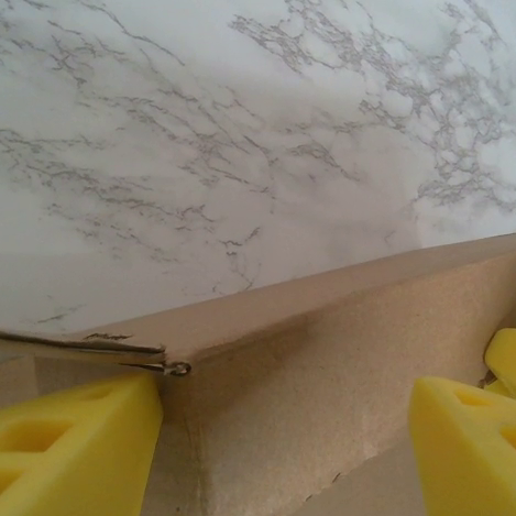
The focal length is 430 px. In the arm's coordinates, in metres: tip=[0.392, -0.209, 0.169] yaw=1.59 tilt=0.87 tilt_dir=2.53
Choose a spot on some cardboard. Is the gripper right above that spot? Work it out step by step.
Cardboard: at (285, 426)
Going straight down, the gripper lands at: (270, 392)
Offset right in the image ~ 0.006 m
Offset up in the image ~ -0.009 m
Image right, in the arm's axes = (cos(yaw), sin(yaw)) = (cos(1.59), sin(1.59)) = (-0.019, 1.000)
Image up, in the arm's axes = (-sin(yaw), cos(yaw)) = (-1.000, -0.019)
Move = offset right * image right + offset up * image up = 0.006 * (-0.019, 1.000) + (-0.009) * (-1.000, -0.019) = (0.009, 0.006) m
Target = tip + move = (0.392, -0.209) + (0.009, 0.006) = (0.401, -0.203) m
Length of the move = sqrt(0.009**2 + 0.006**2) = 0.011 m
Lined up (within 0.02 m)? 0.011 < 0.02, so yes
